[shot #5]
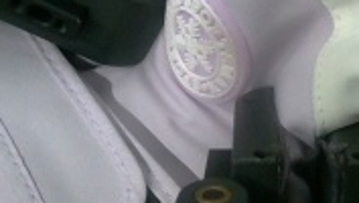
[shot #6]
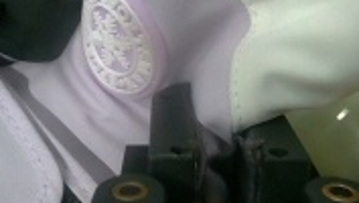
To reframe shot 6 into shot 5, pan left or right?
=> left
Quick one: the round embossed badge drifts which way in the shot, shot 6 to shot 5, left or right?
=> right
